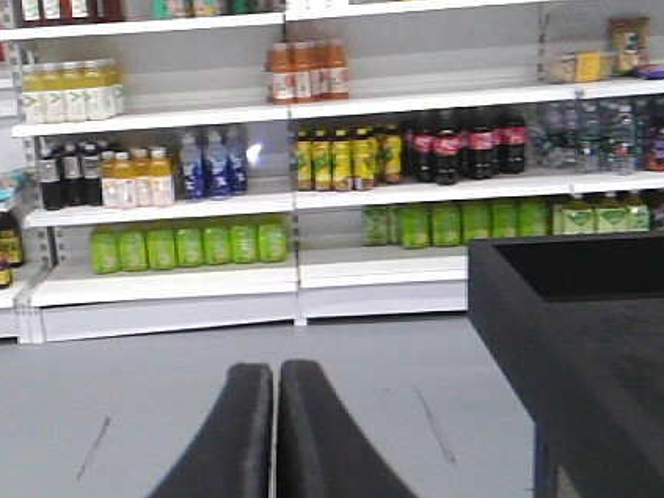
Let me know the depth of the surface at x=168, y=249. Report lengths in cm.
The depth is 262.0 cm.

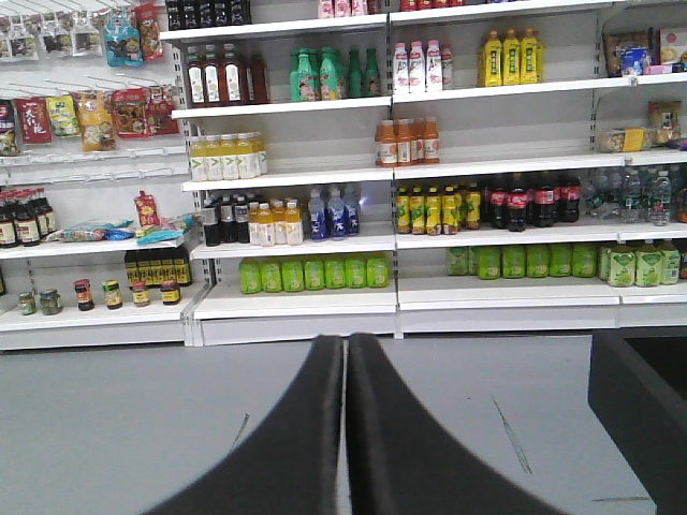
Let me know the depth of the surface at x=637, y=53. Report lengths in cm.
The depth is 203.6 cm.

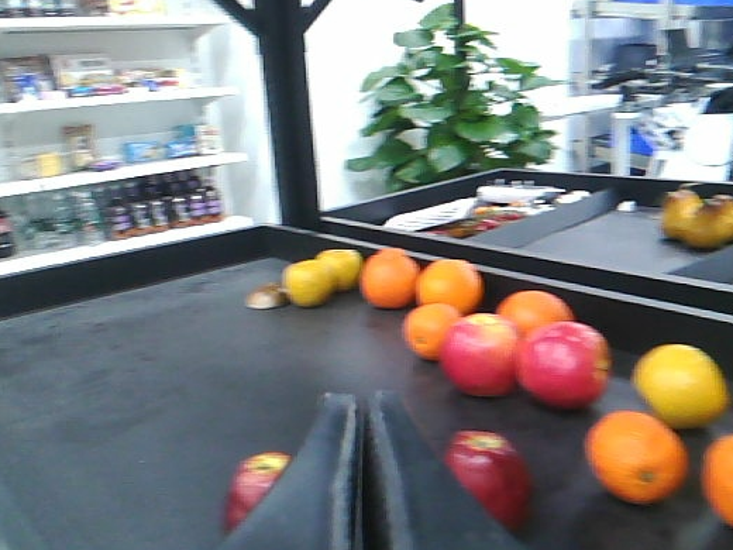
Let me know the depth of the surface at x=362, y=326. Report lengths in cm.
The depth is 105.8 cm.

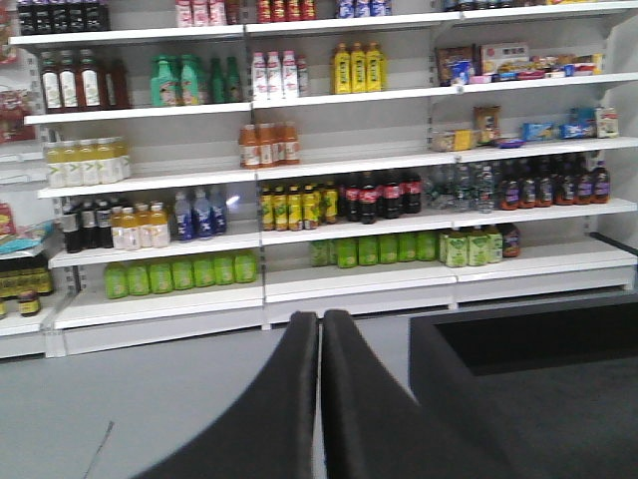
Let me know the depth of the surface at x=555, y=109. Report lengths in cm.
The depth is 251.0 cm.

